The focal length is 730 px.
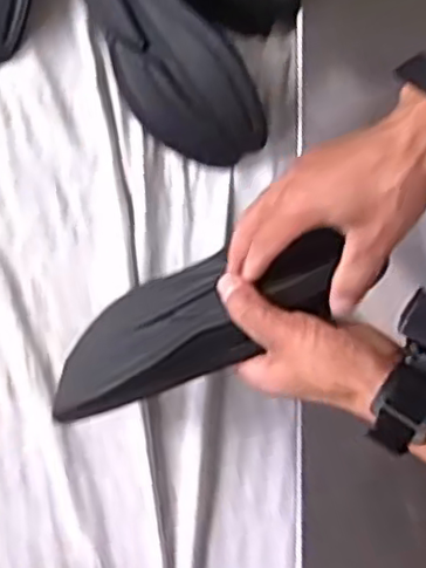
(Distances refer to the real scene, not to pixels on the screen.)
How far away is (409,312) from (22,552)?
39.6cm

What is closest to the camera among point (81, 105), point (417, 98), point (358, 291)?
point (417, 98)

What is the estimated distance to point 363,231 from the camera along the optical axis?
44.4cm

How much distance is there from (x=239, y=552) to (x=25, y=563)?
182 millimetres

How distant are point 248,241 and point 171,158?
181mm

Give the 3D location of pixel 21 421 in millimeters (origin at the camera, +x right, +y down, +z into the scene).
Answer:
(-170, 117, 663)

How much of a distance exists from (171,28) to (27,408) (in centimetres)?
35.8

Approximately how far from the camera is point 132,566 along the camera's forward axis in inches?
26.35

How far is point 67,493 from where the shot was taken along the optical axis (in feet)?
2.180

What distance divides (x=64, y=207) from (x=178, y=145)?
0.120 m

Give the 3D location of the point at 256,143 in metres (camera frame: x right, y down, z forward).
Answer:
(0.039, -0.127, 0.649)

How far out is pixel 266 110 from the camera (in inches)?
26.50

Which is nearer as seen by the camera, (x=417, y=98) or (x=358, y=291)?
(x=417, y=98)

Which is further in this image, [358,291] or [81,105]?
[81,105]

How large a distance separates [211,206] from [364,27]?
398 mm

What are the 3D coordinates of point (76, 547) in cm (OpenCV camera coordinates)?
(-11.9, 21.8, 66.6)

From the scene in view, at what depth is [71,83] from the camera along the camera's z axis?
0.641 meters

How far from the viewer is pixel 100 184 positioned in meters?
0.675

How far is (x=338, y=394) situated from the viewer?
0.491 m

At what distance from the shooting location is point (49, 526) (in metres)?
0.665

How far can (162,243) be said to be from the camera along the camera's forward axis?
0.673 metres

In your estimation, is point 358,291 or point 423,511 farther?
point 423,511

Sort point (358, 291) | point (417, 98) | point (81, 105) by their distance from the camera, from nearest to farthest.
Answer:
1. point (417, 98)
2. point (358, 291)
3. point (81, 105)
